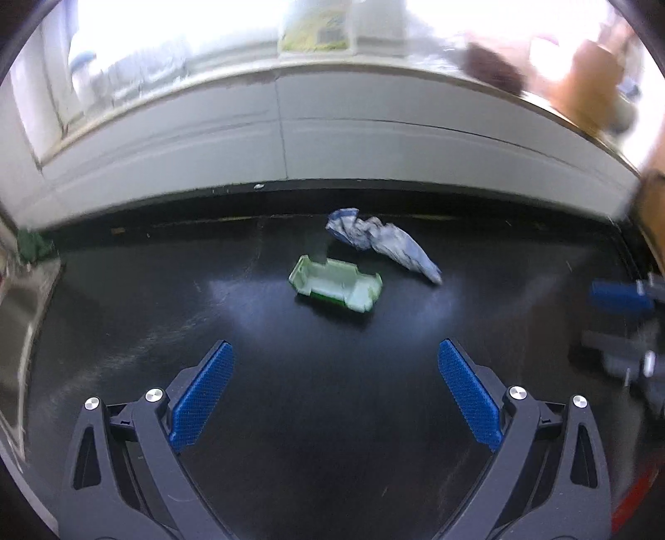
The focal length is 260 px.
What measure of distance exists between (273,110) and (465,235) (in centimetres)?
26.3

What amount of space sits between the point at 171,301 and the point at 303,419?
0.18 m

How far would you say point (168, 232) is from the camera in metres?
0.29

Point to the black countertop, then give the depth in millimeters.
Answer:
(333,416), 178 millimeters

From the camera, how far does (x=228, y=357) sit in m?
0.11

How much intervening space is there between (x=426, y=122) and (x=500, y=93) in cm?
9.6

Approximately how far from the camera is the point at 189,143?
0.23 m

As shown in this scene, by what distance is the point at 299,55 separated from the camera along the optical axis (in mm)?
183

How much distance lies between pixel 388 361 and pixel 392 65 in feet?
0.89

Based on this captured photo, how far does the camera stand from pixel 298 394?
0.19 meters

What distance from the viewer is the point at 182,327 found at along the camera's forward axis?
0.712 ft

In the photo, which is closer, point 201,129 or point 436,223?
point 201,129

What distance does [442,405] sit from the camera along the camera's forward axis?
0.18 meters

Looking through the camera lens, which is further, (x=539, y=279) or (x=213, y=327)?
(x=539, y=279)

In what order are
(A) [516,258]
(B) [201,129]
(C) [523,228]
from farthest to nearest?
1. (C) [523,228]
2. (A) [516,258]
3. (B) [201,129]

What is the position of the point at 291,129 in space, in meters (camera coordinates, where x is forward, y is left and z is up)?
(0.227, 0.043, 0.140)

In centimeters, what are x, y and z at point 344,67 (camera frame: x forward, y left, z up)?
(17.6, -1.0, 18.1)

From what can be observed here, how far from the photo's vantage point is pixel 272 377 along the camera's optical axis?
19.5cm

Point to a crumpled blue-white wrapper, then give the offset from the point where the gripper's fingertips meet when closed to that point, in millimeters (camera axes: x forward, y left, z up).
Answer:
(382, 243), offset (121, -50, 61)

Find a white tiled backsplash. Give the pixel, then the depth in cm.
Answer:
(333, 141), 24.0 cm
